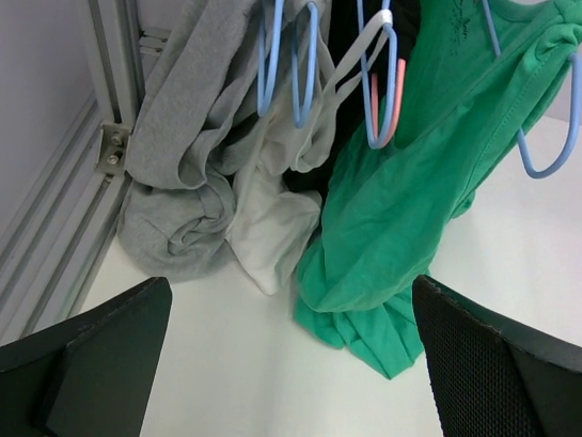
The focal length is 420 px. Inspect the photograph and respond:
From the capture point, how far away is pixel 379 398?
414mm

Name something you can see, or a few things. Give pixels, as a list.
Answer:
- hangers [548, 171]
- black garment [344, 40]

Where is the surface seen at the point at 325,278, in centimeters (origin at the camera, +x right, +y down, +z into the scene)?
(3.2, 5.7, 39.5)

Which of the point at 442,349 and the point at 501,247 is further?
the point at 501,247

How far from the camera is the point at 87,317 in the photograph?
0.10 meters

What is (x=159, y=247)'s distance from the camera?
1.388 feet

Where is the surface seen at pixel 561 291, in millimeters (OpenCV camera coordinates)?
(350, 94, 537)

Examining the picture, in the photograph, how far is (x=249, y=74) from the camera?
0.933 ft

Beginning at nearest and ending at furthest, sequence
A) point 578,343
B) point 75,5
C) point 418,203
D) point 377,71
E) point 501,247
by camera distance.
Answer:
point 377,71 → point 418,203 → point 75,5 → point 578,343 → point 501,247

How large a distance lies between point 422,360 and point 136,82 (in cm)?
42.1

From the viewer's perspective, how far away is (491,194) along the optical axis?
616mm

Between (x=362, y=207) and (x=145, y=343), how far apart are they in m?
0.24

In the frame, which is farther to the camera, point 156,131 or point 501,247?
point 501,247

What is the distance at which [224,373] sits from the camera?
0.40 m

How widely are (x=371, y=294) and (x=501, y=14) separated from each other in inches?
8.56

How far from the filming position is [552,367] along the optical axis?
2.74 inches

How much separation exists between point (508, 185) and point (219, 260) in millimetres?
454

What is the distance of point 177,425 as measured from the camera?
14.37 inches
